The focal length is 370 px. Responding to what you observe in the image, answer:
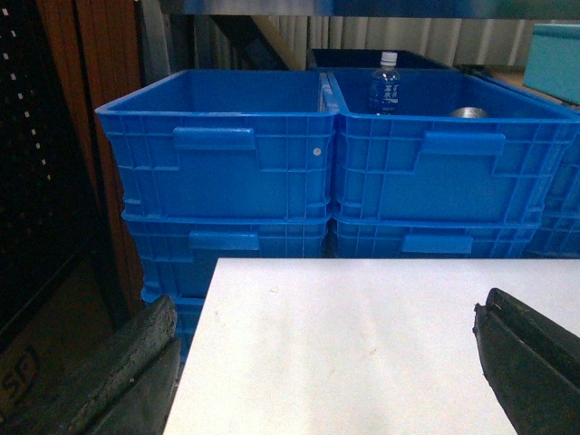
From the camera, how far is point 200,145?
1.504ft

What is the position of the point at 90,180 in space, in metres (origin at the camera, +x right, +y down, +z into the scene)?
(-0.533, -0.118, 0.936)

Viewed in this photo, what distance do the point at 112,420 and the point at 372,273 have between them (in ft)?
1.542

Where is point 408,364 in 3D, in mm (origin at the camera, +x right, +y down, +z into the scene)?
(115, 145, 384)

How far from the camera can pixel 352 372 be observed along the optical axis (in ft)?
1.227

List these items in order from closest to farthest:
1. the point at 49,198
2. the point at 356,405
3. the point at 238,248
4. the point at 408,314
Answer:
the point at 356,405, the point at 408,314, the point at 238,248, the point at 49,198

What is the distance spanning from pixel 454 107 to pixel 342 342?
66.7 centimetres

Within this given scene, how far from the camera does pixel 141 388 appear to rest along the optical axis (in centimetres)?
8.0

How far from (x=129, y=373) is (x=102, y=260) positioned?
1.096 meters

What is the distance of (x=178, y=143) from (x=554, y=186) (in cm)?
54.9

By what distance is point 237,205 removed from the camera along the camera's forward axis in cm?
52.0

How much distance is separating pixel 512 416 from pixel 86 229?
3.414ft

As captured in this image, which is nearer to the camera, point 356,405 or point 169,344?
point 169,344

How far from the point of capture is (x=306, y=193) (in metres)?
0.511

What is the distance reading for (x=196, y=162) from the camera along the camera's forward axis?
485mm

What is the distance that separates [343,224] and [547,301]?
0.937 ft

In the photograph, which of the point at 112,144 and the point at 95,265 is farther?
the point at 95,265

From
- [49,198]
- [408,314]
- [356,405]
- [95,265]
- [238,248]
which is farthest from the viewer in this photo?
[95,265]

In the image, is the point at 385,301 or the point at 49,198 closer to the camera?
the point at 385,301

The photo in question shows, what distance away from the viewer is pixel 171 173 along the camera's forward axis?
1.625 ft

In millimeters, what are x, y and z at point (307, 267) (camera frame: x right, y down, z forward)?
(13, 59, 527)

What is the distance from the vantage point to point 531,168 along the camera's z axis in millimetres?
495

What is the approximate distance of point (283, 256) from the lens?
22.25 inches
